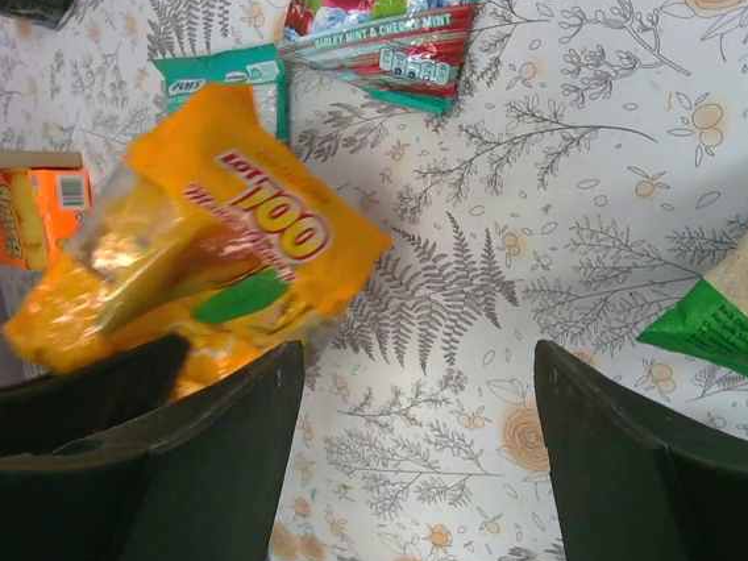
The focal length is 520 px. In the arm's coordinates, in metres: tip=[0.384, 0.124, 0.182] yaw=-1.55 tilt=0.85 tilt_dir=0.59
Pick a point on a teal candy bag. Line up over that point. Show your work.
Teal candy bag: pixel (256, 66)
Where the gripper would land: (576, 273)
Gap right in the image ≈ -0.227 m
Gap up in the image ≈ 0.132 m
Image right, in the arm's axes = (cos(yaw), sin(yaw)) = (cos(-1.55), sin(-1.55)) = (0.021, -1.000)
Image up, in the arm's axes = (-sin(yaw), cos(yaw)) = (1.000, 0.021)
Move = gap right × image right + gap up × image up = -0.227 × (0.021, -1.000) + 0.132 × (1.000, 0.021) = (0.127, 0.230) m
Goal = tip + move = (0.384, 0.124) + (0.127, 0.230) = (0.511, 0.354) m
Distance to move = √(0.127² + 0.230²) = 0.263 m
Already lined up (within 0.02 m)? 0.263 ≥ 0.02, so no
